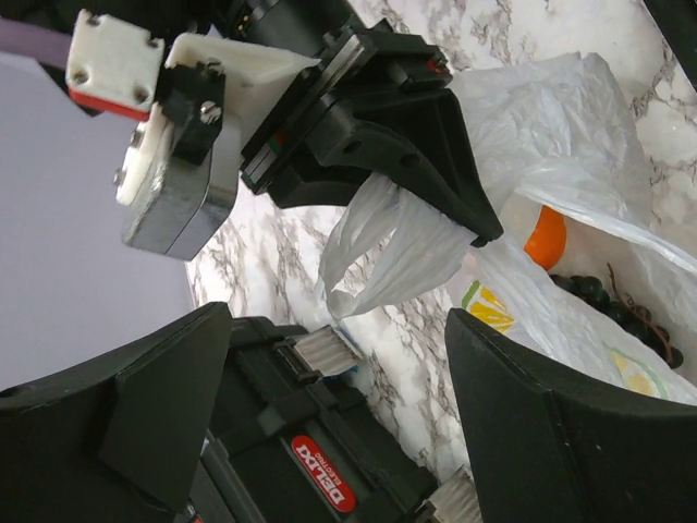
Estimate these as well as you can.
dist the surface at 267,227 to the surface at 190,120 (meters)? 0.531 meters
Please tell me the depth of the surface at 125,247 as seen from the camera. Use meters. 0.690 meters
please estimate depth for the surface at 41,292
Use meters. 0.572 meters
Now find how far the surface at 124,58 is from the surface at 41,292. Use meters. 0.597 meters
